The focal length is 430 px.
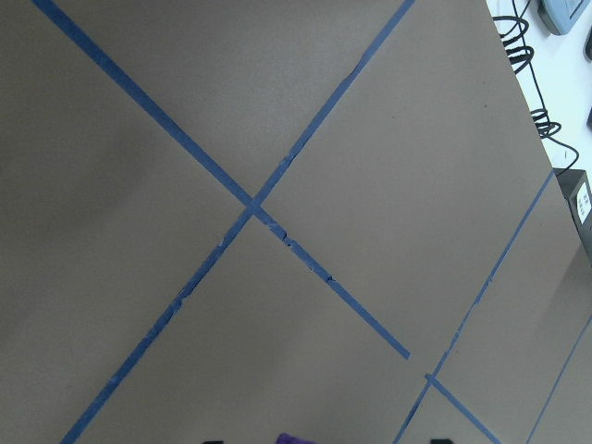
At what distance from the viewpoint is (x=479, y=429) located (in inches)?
28.26

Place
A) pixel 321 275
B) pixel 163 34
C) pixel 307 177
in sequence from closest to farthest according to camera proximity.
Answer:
pixel 163 34, pixel 307 177, pixel 321 275

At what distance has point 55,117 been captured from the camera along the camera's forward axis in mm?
296

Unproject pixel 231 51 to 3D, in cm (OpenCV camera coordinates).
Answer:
(-5.4, -14.5, 36.1)

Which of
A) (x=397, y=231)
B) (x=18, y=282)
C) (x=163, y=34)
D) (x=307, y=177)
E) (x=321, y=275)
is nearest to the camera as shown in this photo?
(x=18, y=282)

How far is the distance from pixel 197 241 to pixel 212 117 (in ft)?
0.35

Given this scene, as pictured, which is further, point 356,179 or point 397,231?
point 397,231

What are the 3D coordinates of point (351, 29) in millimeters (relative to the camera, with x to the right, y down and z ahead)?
(54, -194, 428)

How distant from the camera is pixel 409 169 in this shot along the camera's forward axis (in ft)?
1.68

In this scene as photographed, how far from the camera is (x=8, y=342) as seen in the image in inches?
11.89

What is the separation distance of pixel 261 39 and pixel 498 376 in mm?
656

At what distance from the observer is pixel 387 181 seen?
0.49 m

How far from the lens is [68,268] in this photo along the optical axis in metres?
0.32

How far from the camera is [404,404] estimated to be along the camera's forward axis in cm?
58.2

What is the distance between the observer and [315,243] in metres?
0.45

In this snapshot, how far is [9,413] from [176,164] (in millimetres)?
220

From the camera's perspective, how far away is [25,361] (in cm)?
31.0

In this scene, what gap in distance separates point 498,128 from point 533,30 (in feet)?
1.02

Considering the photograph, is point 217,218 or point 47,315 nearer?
point 47,315

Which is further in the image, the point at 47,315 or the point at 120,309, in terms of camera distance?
the point at 120,309

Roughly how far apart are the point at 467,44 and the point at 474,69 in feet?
0.11

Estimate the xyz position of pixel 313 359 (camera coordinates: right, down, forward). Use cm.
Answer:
(1.8, 14.8, 47.2)

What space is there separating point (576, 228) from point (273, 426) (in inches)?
26.71
